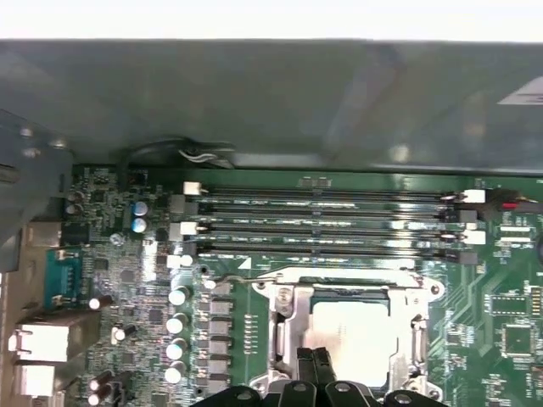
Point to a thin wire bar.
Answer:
[243, 280]

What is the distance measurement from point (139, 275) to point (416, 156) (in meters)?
0.155

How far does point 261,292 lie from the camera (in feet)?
0.597

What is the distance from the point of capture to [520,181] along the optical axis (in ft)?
0.596

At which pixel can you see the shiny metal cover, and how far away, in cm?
(293, 309), 17.5 cm

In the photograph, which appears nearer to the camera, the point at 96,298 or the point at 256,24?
the point at 256,24

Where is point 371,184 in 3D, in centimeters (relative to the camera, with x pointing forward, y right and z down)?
(18.2, 5.4, -1.3)

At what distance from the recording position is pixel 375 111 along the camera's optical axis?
0.320ft

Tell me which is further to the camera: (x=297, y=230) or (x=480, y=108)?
(x=297, y=230)

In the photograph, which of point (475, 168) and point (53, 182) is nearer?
point (53, 182)

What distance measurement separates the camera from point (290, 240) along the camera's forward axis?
182 mm

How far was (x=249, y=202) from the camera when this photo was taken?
18.4 cm

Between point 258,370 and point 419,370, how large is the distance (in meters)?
0.084

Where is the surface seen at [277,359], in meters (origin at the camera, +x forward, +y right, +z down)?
(0.177, 0.003, 0.081)

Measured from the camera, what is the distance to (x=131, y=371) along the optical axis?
18.2cm

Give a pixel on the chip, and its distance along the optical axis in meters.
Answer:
(356, 326), 0.172 meters

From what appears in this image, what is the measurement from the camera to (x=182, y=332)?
7.16 inches

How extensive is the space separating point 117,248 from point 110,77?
127 millimetres

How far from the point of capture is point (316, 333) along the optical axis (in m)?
0.173

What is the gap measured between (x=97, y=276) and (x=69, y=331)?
35 mm
